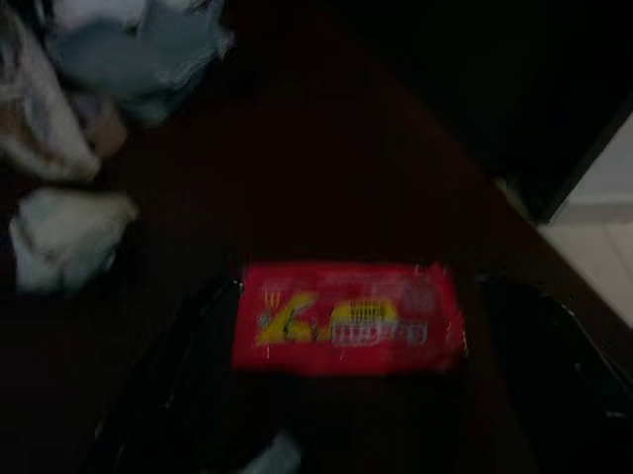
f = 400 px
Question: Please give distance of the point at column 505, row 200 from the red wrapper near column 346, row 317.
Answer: 9.6 cm.

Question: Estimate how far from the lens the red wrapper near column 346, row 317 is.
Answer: 14.4 cm.

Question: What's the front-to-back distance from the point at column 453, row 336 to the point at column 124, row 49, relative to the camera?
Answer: 7.7 cm.

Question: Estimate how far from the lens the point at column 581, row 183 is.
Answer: 93.2 cm.

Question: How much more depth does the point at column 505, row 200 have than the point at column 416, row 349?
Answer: 4.5 cm.

